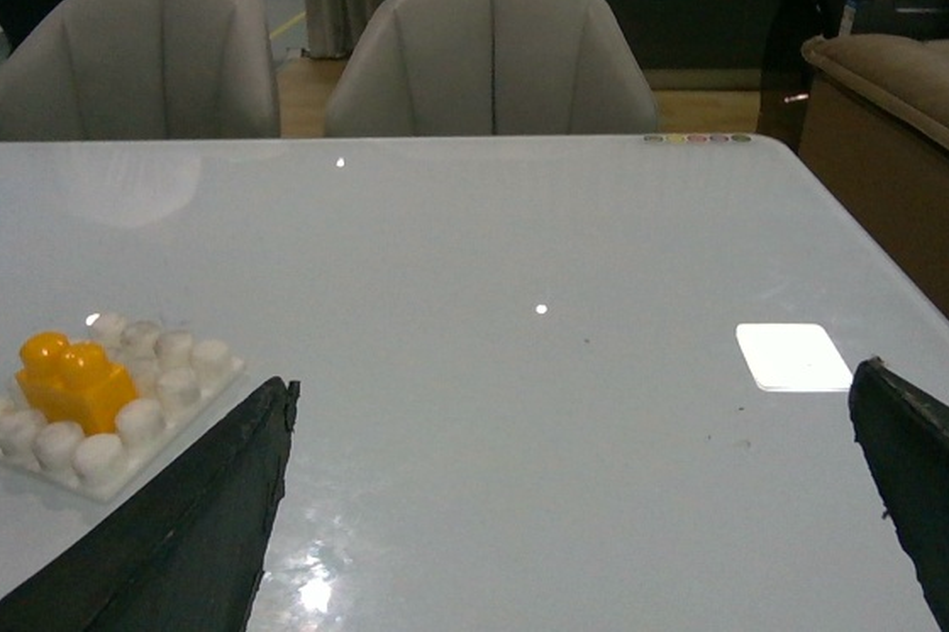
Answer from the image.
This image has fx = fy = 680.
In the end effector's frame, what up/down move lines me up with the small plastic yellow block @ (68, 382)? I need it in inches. Down by 8 inches.
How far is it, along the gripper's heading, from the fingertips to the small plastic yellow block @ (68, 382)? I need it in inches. 9 inches.
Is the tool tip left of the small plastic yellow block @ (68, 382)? No.
